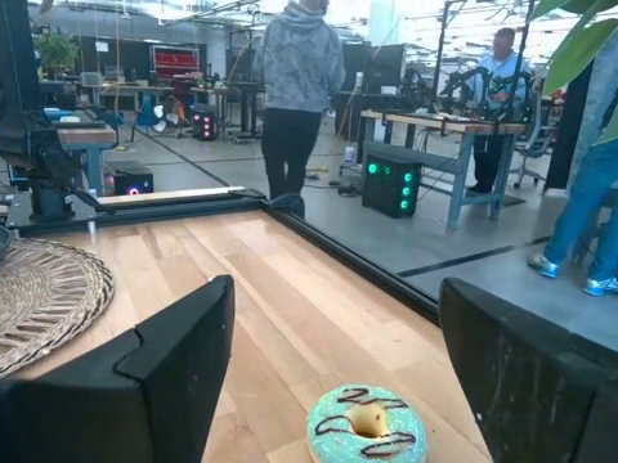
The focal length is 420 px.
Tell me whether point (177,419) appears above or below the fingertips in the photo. Below.
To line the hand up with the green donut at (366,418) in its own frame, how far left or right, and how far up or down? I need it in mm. 38 millimetres right and 173 millimetres down.
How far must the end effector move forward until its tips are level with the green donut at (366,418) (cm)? 13.4 centimetres.
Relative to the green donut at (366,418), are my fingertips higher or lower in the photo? Higher.
